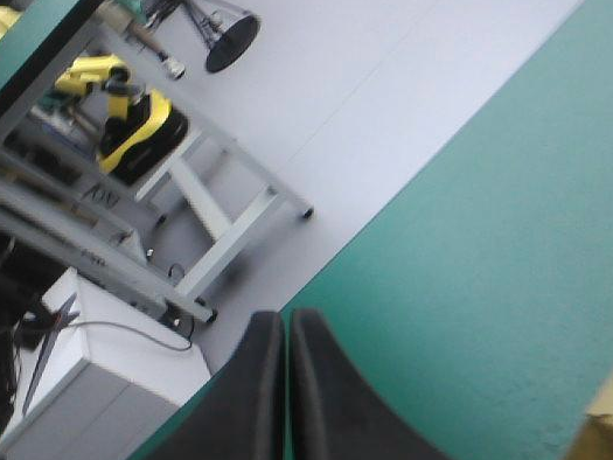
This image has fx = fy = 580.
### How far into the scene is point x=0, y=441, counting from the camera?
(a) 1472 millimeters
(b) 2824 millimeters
a

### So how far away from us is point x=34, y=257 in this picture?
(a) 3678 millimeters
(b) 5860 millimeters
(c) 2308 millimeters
c

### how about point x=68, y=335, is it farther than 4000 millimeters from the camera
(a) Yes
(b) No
b

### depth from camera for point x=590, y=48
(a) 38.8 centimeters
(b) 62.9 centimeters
b

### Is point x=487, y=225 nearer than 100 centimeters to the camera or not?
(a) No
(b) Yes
b

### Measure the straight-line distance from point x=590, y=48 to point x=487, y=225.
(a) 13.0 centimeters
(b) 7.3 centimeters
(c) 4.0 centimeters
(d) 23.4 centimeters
d

